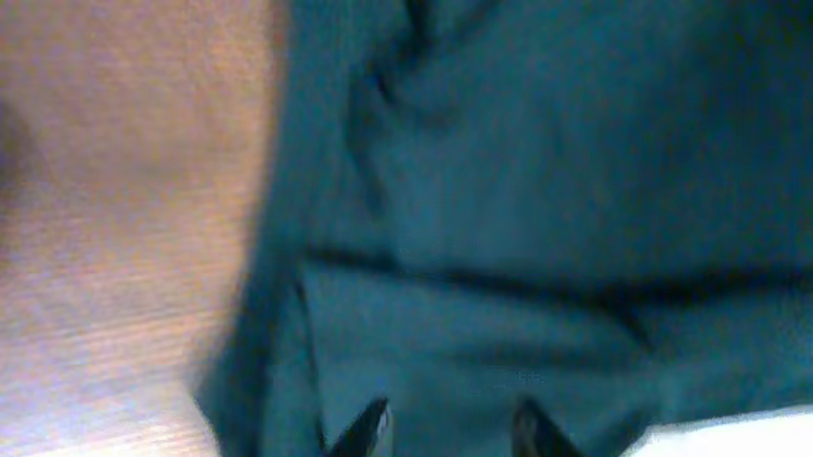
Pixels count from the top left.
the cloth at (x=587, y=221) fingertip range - 125mm
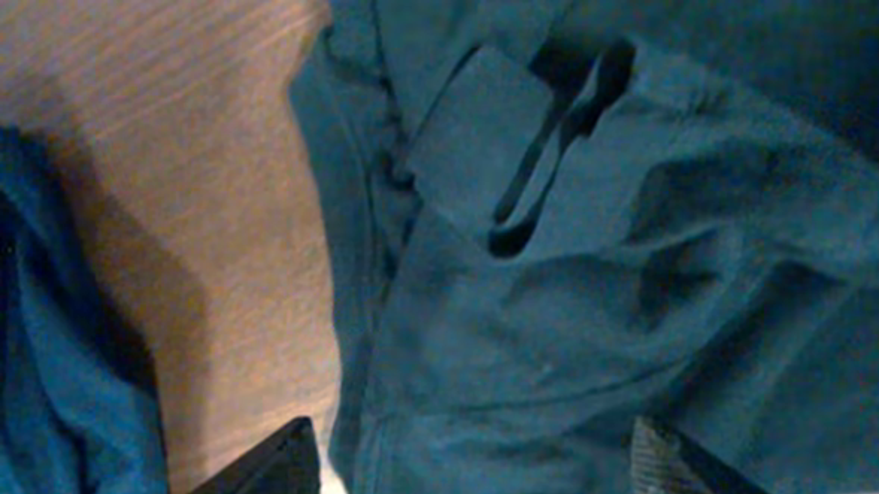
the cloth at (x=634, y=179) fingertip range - 91mm
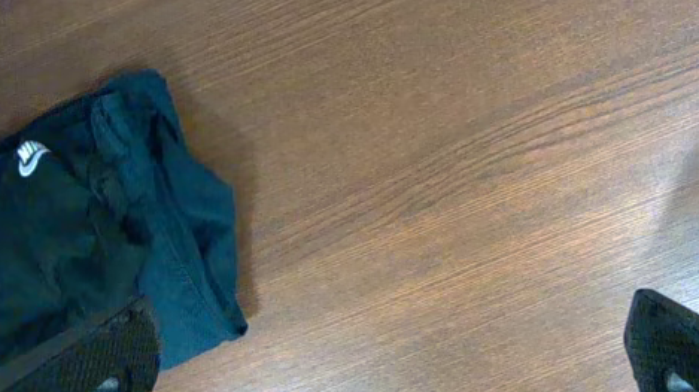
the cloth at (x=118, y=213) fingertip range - 365mm
